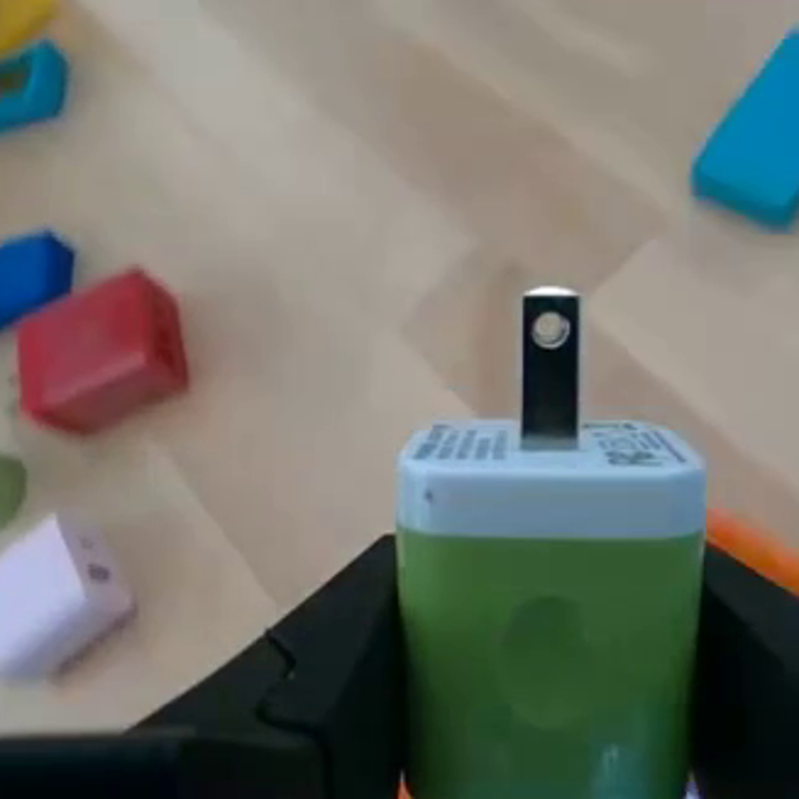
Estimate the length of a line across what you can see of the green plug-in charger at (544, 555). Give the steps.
Actual size ≈ 3.1 cm
Edge pixels: (399, 555), (702, 555)
Apparent size = 702 − 399 = 303 px
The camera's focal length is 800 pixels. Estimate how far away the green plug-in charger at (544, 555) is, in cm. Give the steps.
Depth = focal length × actual size ÷ apparent size = 800 × 3.1 ÷ 303 = 8.2 cm
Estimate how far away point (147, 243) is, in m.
0.339
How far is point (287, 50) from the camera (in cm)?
35.3
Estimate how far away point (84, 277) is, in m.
0.343
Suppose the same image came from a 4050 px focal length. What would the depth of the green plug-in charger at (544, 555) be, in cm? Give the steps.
Depth = focal length × actual size ÷ apparent size = 4050 × 3.1 ÷ 303 = 41.4 cm
